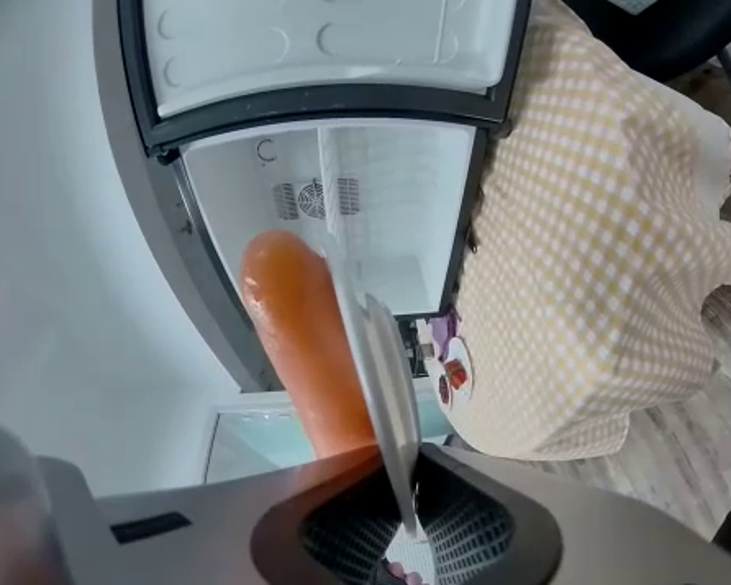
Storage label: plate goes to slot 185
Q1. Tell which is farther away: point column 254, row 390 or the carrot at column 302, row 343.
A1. point column 254, row 390

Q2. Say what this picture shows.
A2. A gripper holds a white dish with a long, rounded orange item in front of an open, empty fridge-like compartment, beside a table with a checkered cloth.

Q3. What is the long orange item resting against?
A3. It is resting against the white plate held in the gripper.

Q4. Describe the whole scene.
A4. The view is turned sideways and shows an open white compartment with a dark frame and a vent on its back wall. A gripper in the foreground holds a pale dish with a smooth orange item. To the right is a table covered in a yellow and white checkered cloth, with small dishes holding red food at its far end.

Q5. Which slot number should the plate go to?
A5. The plate should go to slot 185.

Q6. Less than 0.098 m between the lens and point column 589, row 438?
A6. No

